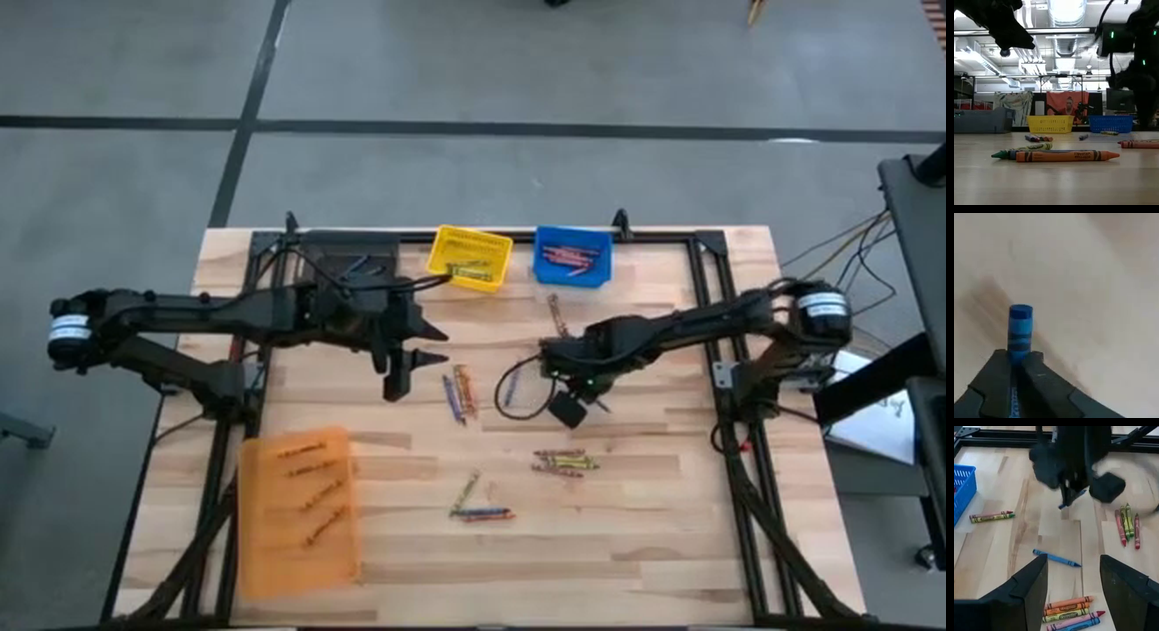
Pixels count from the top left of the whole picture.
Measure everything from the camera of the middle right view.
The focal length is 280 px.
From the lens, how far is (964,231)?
0.107m

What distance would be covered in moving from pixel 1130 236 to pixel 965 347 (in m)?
0.081

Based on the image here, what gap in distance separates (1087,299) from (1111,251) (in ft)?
0.069

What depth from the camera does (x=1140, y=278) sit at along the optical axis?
129 millimetres

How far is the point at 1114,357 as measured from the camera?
13.5 cm

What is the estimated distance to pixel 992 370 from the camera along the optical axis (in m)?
0.084

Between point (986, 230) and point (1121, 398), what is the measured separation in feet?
0.317

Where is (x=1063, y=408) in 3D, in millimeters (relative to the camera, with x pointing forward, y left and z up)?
(67, -1, -21)

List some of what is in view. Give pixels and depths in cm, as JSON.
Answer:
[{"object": "blue crayon", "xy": [1019, 325], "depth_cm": 9.9}]

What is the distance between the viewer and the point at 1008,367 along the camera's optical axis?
8.9 centimetres

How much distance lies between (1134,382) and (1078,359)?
0.029m

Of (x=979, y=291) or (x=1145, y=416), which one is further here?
(x=1145, y=416)

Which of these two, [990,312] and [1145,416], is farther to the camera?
[1145,416]

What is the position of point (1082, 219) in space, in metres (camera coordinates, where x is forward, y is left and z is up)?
(0.117, -0.009, 0.038)

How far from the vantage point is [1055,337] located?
0.126 meters

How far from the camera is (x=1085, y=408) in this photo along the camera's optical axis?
6.8 centimetres

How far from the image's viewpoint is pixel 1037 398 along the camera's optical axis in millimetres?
77
